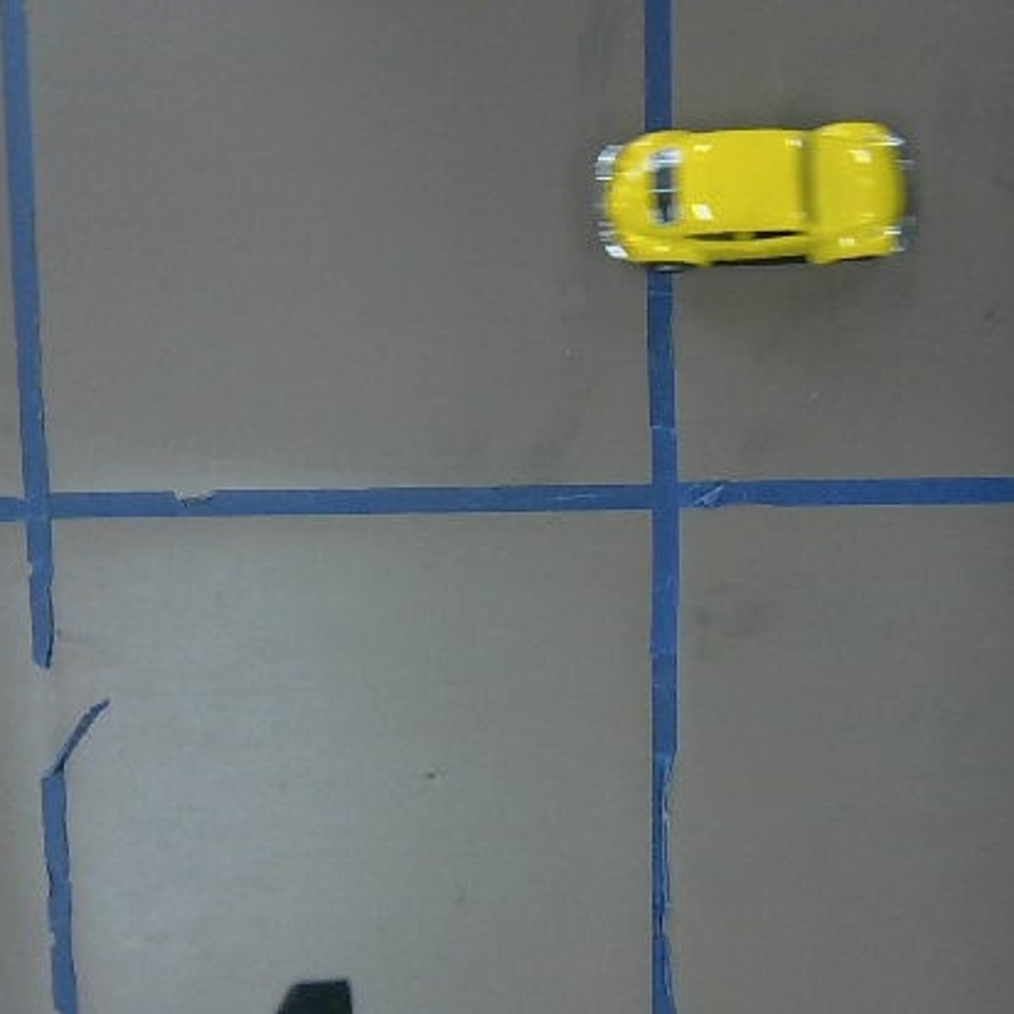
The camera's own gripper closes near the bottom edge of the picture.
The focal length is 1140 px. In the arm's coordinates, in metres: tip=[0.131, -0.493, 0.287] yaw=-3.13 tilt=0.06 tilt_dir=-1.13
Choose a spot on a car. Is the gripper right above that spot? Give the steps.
Car: at (690, 198)
Going straight down, the gripper lands at: (663, 706)
Gap right in the picture: about 0.012 m
Gap up in the picture: about 0.186 m
Picture right, in the arm's axes = (cos(yaw), sin(yaw)) = (cos(-3.13), sin(-3.13)) = (-1.000, -0.012)
Picture up, in the arm's axes = (-sin(yaw), cos(yaw)) = (0.012, -1.000)
Move = gap right * picture right + gap up * picture up = 0.012 * (-1.000, -0.012) + 0.186 * (0.012, -1.000) = (-0.010, -0.186) m
Goal = tip + move = (0.131, -0.493) + (-0.010, -0.186) = (0.121, -0.679) m
Distance to move = sqrt((-0.010)^2 + (-0.186)^2) = 0.186 m
Lined up (within 0.02 m)? 0.186 >= 0.02, so no
